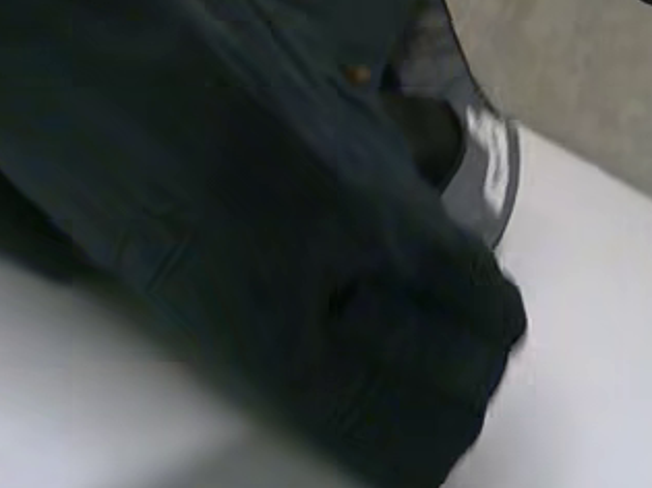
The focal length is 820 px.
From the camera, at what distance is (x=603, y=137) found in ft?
2.079

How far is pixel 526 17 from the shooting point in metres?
0.641

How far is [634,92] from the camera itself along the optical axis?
61.3cm

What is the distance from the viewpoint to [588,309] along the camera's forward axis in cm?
43.5

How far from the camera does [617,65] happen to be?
61.4cm

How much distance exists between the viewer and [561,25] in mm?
628

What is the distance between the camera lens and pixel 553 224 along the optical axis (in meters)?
0.514
